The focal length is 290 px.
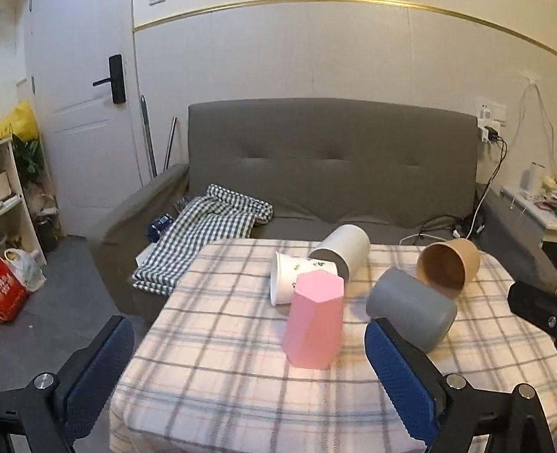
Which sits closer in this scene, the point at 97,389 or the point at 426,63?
the point at 97,389

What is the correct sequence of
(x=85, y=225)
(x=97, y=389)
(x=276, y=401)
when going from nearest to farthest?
(x=97, y=389)
(x=276, y=401)
(x=85, y=225)

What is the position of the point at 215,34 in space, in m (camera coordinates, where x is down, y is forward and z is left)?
(-0.797, 1.005, 0.237)

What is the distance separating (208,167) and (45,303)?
103.7 cm

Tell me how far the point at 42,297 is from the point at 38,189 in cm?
84.1

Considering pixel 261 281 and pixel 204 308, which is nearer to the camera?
pixel 204 308

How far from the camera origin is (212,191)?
1106 mm

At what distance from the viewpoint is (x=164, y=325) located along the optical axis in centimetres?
34.5

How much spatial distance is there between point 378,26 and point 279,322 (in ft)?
3.628

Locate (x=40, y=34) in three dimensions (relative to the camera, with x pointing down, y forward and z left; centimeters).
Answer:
(-121.5, 104.0, 139.4)

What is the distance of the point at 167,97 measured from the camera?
1.155m

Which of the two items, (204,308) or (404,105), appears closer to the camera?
(204,308)

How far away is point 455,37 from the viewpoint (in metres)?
0.829

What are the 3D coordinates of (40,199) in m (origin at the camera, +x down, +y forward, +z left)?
(-0.204, 1.486, 1.579)

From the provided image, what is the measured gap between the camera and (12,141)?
107.6 cm

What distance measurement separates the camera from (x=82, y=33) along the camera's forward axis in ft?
3.412

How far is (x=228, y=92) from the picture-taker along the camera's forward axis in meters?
1.109

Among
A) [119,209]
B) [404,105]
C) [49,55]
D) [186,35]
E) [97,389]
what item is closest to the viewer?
[97,389]

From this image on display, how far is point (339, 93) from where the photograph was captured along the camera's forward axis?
3.413ft

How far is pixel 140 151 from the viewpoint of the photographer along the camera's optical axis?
129.8 cm

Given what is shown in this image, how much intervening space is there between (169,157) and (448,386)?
1369mm

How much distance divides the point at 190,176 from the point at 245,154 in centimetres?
25.2

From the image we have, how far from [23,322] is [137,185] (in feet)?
3.005
